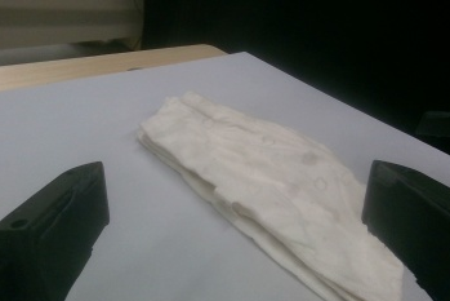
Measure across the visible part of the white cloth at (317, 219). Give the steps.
Real size ≈ 25.8 cm
Opposite edges: (178, 98), (400, 291)
Size in the image = √((400 - 178)² + (291 - 98)²) = 294 px
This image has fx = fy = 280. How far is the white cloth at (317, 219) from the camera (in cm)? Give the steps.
Distance from the camera = focal length · real size / size in the image = 280 · 25.8 / 294 = 24.6 cm
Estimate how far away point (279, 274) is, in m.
0.206
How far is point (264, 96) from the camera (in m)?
0.440
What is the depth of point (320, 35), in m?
0.725
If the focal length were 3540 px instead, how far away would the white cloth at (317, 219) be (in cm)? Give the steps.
Distance from the camera = focal length · real size / size in the image = 3540 · 25.8 / 294 = 310.7 cm
